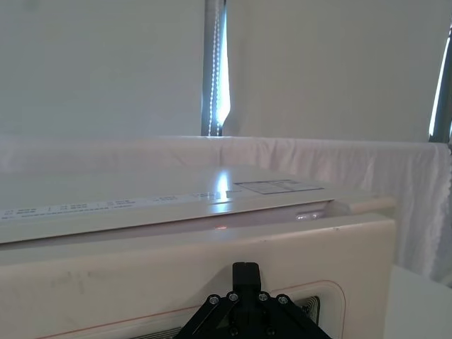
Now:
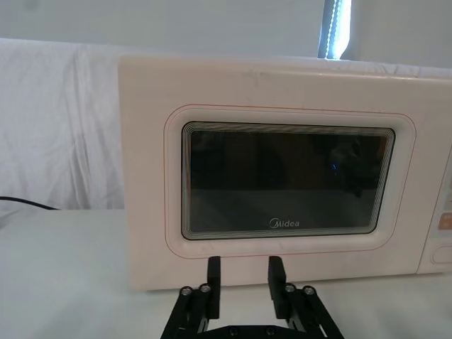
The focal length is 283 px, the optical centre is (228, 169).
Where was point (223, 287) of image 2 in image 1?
out of view
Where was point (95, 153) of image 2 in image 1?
out of view
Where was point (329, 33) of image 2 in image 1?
[210, 100]
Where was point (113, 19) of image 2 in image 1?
out of view
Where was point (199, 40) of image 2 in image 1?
[59, 107]
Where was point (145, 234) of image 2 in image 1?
out of view
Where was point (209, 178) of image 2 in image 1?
out of view
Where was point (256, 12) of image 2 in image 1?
[130, 78]
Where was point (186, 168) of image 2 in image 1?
out of view
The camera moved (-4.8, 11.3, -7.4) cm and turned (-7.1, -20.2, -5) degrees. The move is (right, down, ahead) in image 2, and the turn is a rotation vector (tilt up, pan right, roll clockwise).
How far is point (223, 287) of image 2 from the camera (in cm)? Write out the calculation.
In image 1: out of view, so can't triangulate
Estimated depth ≈ 33.3 cm
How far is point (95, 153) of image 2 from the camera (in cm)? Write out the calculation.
In image 1: out of view, so can't triangulate
Estimated depth ≈ 57.8 cm
